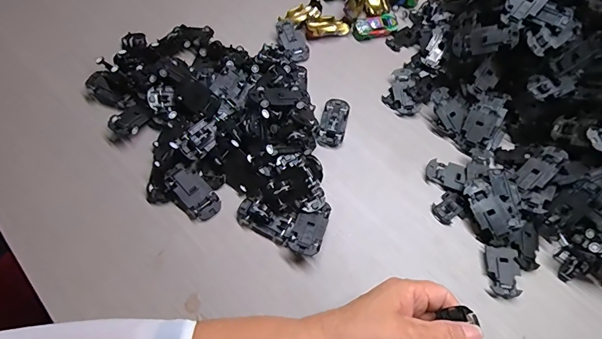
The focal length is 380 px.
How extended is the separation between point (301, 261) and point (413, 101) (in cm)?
23.7

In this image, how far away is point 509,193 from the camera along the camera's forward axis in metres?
0.39

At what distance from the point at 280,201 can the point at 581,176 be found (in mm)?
303

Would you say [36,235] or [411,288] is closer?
[411,288]

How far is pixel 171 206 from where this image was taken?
0.39 meters

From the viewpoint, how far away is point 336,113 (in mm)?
449

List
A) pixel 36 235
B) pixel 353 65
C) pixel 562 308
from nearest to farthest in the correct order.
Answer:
1. pixel 562 308
2. pixel 36 235
3. pixel 353 65

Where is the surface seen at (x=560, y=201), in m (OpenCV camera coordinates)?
(0.257, 0.032, 0.374)

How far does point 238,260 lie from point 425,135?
256 millimetres

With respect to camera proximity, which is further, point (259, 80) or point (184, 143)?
point (259, 80)

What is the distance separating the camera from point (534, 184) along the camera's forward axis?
1.251ft

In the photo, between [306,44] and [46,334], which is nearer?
[46,334]

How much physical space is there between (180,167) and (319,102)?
17.8 centimetres

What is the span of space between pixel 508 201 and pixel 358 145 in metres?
0.16

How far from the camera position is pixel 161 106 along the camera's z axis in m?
0.42

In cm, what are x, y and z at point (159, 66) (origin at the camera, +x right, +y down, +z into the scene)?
(-16.4, -11.9, 43.8)

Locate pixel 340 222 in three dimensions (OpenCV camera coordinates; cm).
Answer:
(4.1, 5.5, 39.0)

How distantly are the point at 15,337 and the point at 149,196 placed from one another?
158mm

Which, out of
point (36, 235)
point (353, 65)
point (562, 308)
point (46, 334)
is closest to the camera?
point (46, 334)

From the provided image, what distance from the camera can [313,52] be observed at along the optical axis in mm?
509

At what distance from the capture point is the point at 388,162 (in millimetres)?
425

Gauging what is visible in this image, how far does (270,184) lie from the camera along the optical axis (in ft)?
1.26

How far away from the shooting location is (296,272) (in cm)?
36.0
